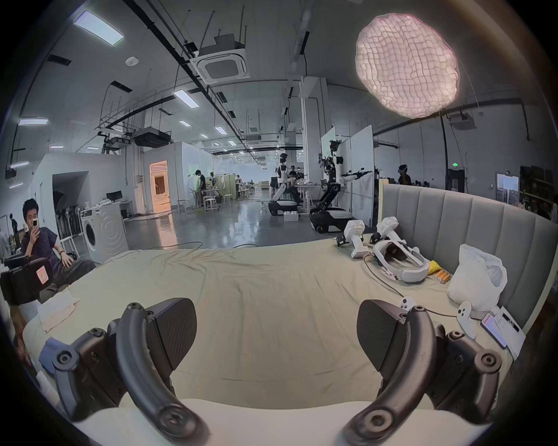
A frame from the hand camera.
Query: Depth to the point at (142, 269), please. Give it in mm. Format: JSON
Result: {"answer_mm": 671}
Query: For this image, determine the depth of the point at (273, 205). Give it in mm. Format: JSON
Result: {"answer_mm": 4020}
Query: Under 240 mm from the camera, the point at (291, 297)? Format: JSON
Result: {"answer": false}
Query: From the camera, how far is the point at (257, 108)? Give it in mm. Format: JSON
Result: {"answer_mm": 6274}
